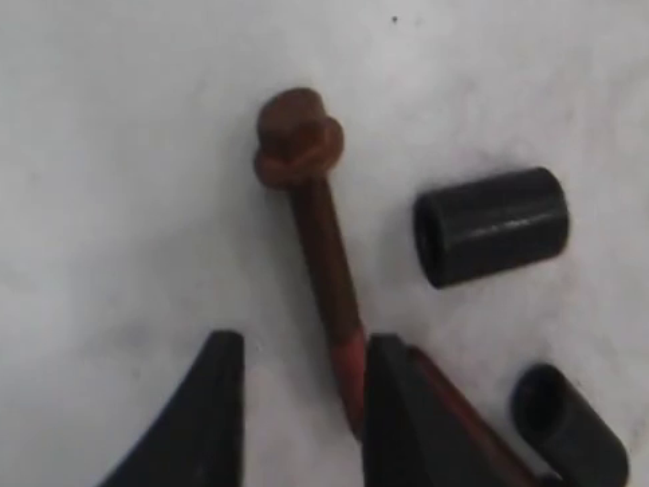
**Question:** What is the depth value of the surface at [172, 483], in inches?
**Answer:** 3.1 inches

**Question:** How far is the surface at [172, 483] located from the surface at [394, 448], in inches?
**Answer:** 1.2 inches

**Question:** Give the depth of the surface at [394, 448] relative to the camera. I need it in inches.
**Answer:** 3.7 inches

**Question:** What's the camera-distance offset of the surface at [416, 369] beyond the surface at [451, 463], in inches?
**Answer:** 0.9 inches

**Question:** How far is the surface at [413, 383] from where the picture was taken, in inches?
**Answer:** 4.0 inches

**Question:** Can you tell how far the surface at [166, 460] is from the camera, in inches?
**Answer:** 3.3 inches

